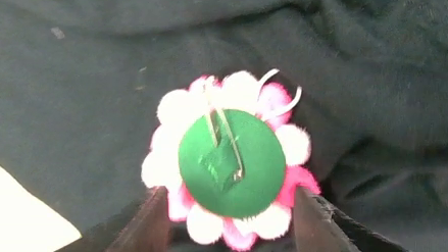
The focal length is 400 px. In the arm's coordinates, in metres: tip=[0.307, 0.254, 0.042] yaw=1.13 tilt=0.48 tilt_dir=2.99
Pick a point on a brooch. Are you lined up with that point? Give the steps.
Brooch: pixel (227, 162)
Where the gripper would land: (231, 193)
Error right in the picture ~ -0.003 m
Error up in the picture ~ 0.011 m
Picture right, in the arm's axes = (cos(yaw), sin(yaw)) = (cos(1.13), sin(1.13)) = (0.427, 0.904)
Picture up, in the arm's axes = (-sin(yaw), cos(yaw)) = (-0.904, 0.427)
Move = error right * picture right + error up * picture up = -0.003 * (0.427, 0.904) + 0.011 * (-0.904, 0.427) = (-0.011, 0.002) m
Goal = tip + move = (0.307, 0.254) + (-0.011, 0.002) = (0.296, 0.256) m
Distance to move = sqrt((-0.011)**2 + 0.002**2) = 0.011 m
Lined up (within 0.02 m)? 0.011 < 0.02, so yes
